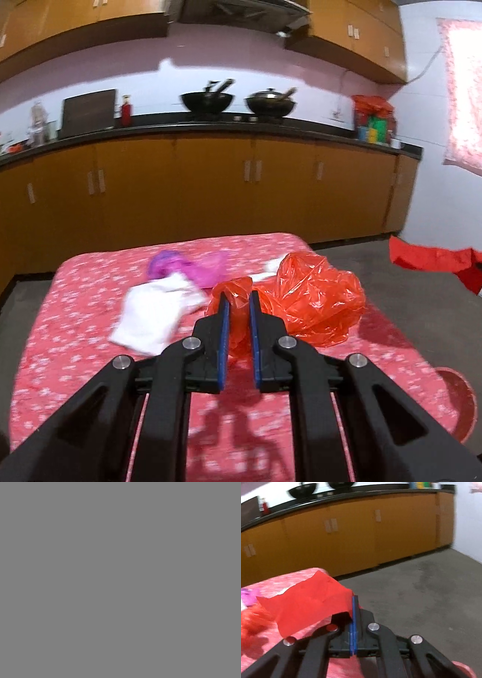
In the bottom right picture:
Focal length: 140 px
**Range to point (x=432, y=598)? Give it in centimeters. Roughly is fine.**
94 centimeters.

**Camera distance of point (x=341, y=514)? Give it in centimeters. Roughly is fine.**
99 centimeters.

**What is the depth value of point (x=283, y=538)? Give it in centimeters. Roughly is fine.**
94 centimeters.

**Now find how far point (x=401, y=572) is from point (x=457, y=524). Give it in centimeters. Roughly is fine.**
104 centimeters.

